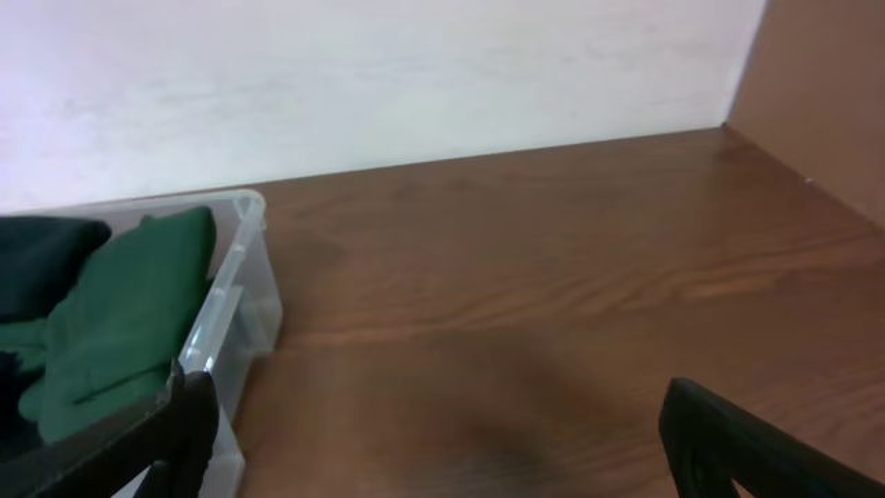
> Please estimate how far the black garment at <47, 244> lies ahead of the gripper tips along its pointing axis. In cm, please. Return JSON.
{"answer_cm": 26}
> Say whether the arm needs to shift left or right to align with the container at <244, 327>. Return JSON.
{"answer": "left"}
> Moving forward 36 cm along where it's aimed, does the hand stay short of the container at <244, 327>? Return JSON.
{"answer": false}
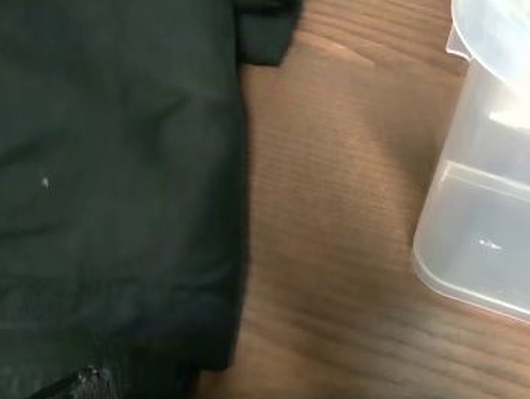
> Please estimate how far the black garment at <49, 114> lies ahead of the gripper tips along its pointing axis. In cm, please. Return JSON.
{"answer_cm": 17}
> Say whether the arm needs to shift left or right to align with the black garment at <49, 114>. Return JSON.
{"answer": "left"}
